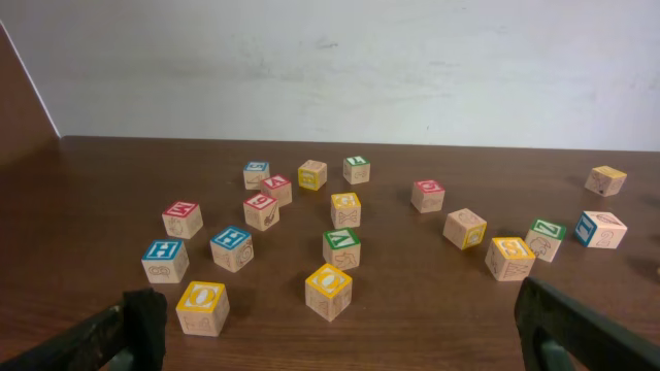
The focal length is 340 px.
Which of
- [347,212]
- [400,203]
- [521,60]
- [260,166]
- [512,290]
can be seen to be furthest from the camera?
[521,60]

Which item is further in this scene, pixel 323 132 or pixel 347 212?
pixel 323 132

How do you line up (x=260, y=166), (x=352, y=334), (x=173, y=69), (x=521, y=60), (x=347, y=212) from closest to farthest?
1. (x=352, y=334)
2. (x=347, y=212)
3. (x=260, y=166)
4. (x=521, y=60)
5. (x=173, y=69)

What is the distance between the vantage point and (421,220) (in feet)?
1.39

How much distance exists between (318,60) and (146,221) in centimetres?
36.6

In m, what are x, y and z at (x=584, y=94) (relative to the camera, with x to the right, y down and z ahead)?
(0.438, -0.159, 0.572)

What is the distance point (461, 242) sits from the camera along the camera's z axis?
0.37m

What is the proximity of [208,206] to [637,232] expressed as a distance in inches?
21.41

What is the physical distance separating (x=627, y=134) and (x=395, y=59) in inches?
17.73

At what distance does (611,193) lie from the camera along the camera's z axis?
47.8cm

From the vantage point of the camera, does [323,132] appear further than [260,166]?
Yes

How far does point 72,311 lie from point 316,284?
0.22m

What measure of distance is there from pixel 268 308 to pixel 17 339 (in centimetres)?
20.6

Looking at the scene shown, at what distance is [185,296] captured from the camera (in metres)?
0.27

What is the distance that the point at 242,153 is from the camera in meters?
0.59

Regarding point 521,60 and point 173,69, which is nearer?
point 521,60

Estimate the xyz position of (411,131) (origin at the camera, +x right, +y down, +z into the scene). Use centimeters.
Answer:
(15.1, -10.2, 62.2)

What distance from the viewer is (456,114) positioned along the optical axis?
60.2cm

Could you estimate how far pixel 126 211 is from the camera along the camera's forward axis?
43.7 centimetres

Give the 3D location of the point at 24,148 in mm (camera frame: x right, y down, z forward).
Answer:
(-556, -68, 601)

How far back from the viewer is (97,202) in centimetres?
45.6

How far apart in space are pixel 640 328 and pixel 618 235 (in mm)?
115

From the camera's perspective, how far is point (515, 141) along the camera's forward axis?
62.2 cm
